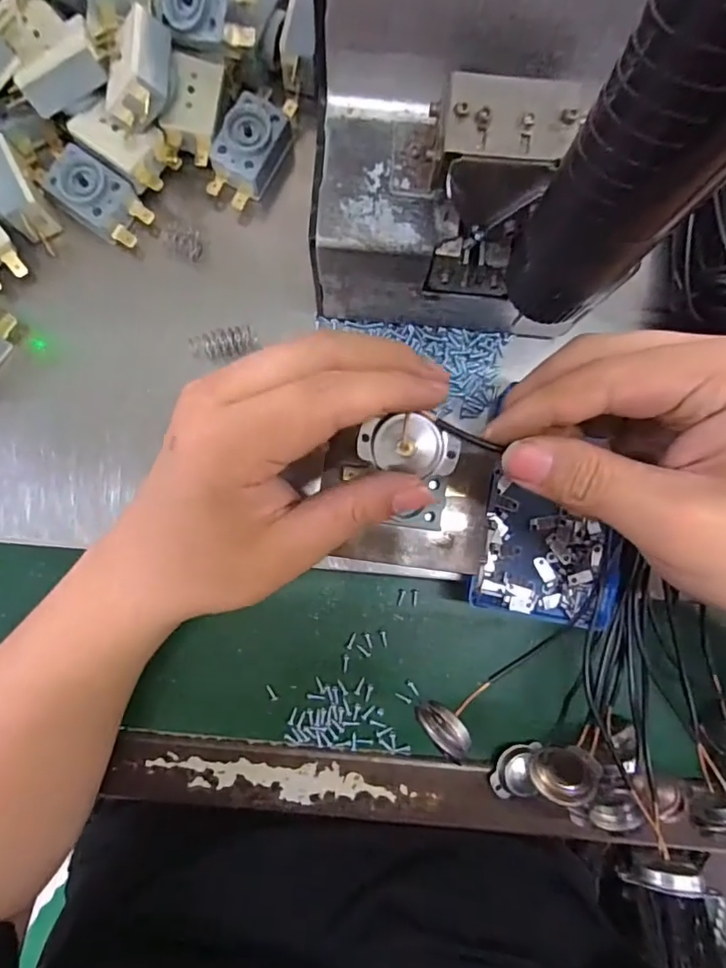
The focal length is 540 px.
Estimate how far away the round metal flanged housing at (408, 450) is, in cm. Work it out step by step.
Edges: (357, 431), (460, 453)
Physical size ≈ 3.7 cm
Size in pixels = √((460 - 357)² + (453 - 431)²) = 105 px
Distance = focal length · physical size / size in pixels = 540 · 3.7 / 105 = 19.0 cm
